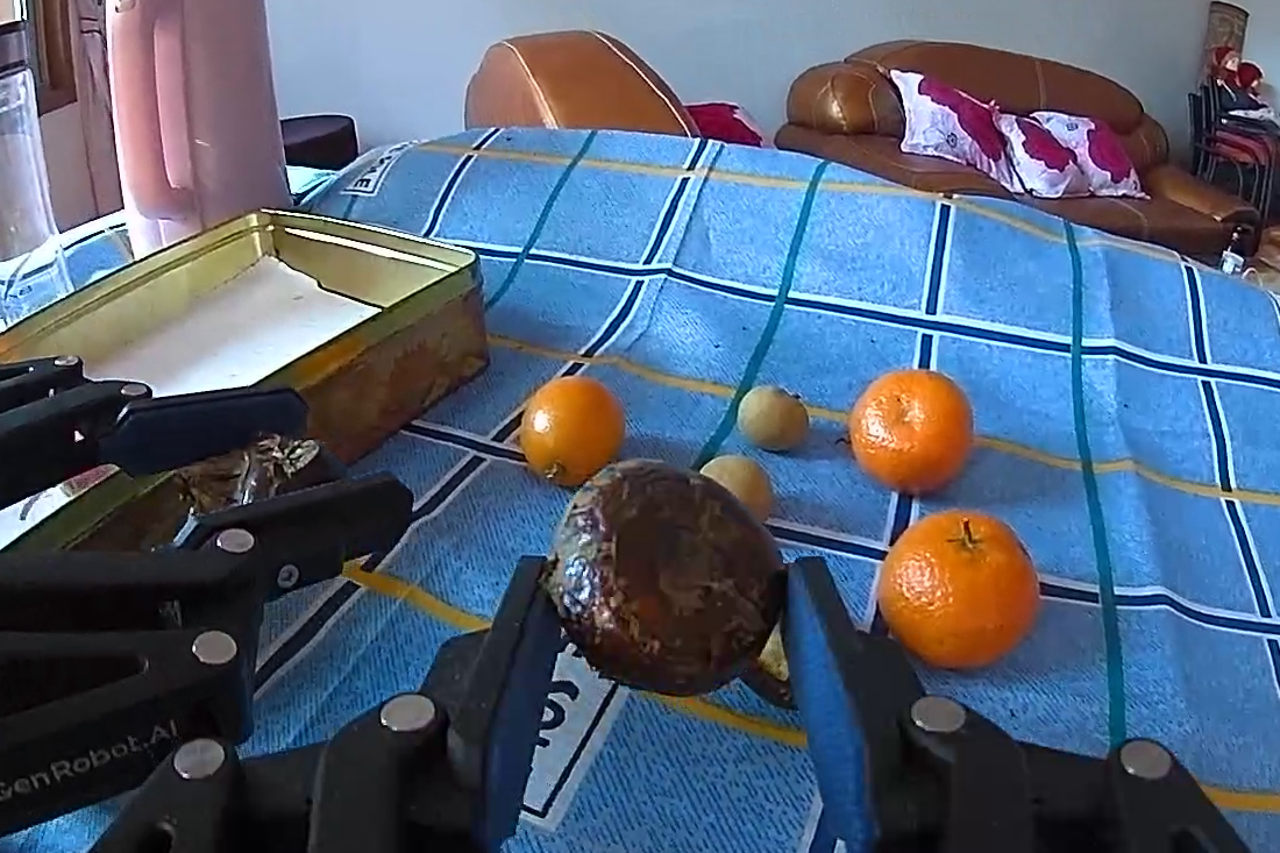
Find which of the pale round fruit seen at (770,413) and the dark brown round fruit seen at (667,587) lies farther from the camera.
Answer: the pale round fruit
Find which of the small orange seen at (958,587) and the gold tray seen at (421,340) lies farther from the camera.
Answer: the gold tray
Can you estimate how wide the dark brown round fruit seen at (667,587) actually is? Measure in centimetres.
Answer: 3.7 centimetres
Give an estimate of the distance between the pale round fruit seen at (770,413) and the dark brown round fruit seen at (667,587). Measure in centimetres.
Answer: 17.3 centimetres
